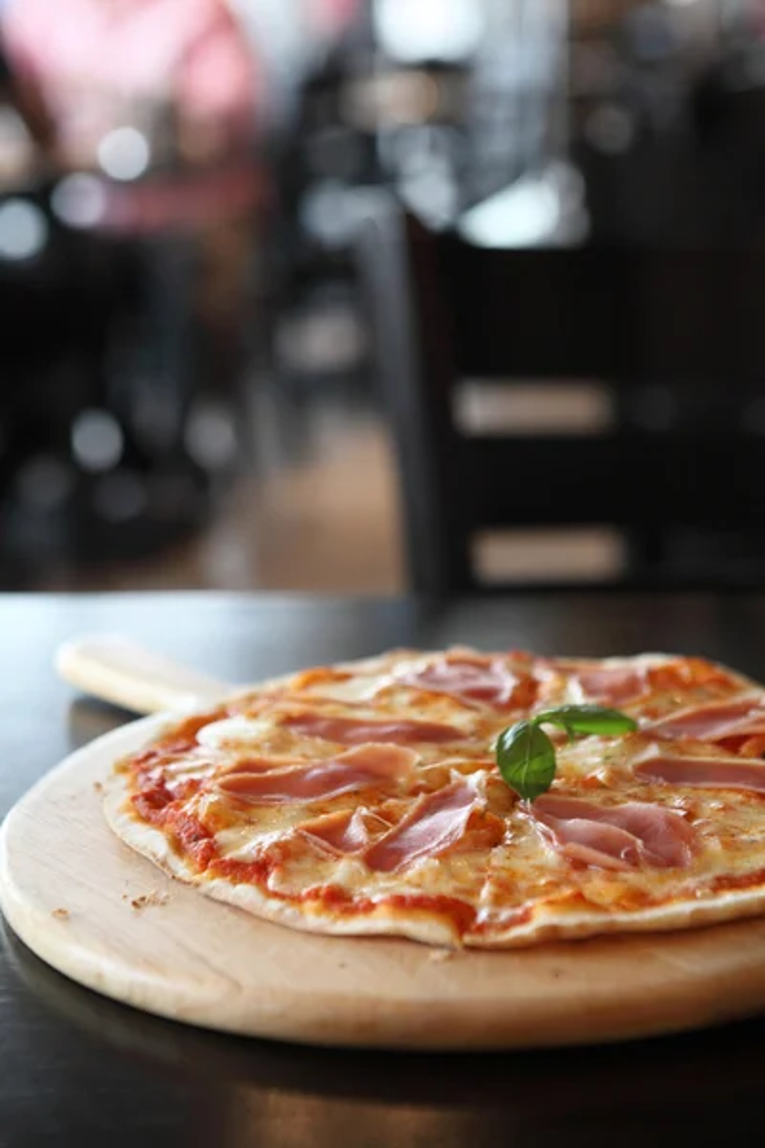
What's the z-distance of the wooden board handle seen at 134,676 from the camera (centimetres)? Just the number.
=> 122
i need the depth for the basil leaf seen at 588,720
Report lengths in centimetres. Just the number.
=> 104
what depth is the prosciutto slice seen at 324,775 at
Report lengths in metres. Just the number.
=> 1.04
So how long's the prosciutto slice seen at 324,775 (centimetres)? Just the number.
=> 8
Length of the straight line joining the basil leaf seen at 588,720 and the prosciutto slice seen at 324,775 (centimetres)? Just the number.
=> 11
